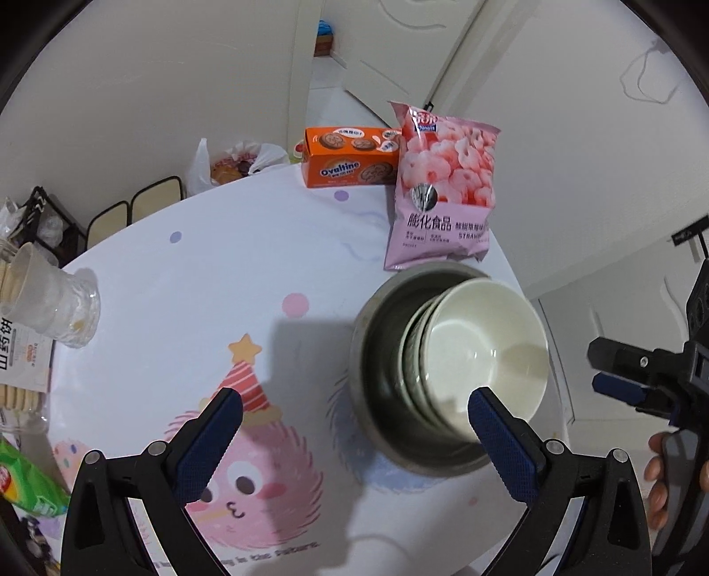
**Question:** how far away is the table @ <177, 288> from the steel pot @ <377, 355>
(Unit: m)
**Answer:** 0.201 m

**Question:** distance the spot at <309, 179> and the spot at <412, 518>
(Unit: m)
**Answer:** 0.372 m

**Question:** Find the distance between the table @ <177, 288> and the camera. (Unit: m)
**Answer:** 0.227 m

